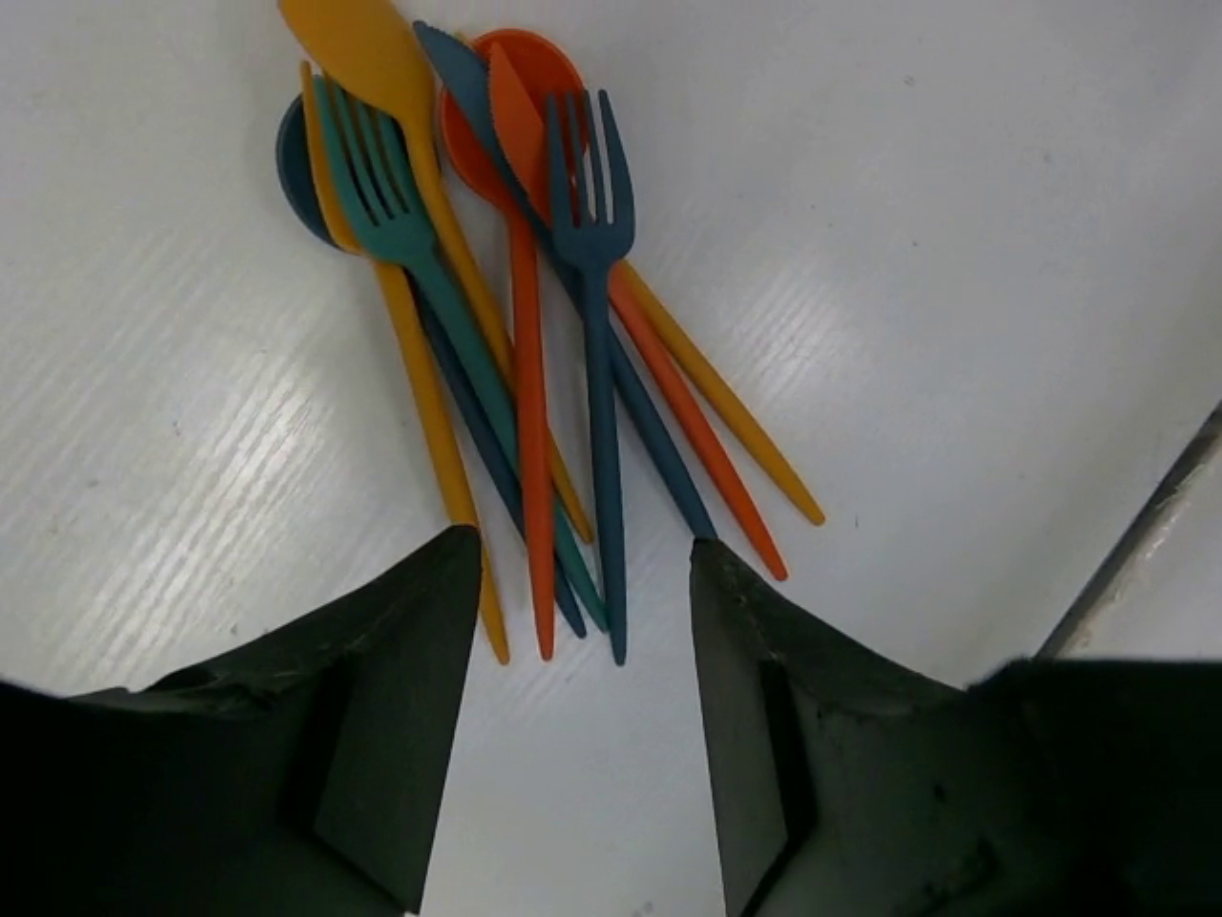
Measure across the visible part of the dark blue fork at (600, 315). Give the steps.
Physical size ≈ 17.0 cm
Edge pixels: (583, 92), (626, 648)
Apparent size = √((626 − 583)² + (648 − 92)²) = 558 px
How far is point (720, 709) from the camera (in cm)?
10.3
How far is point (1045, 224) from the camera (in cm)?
27.0
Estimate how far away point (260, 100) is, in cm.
19.6
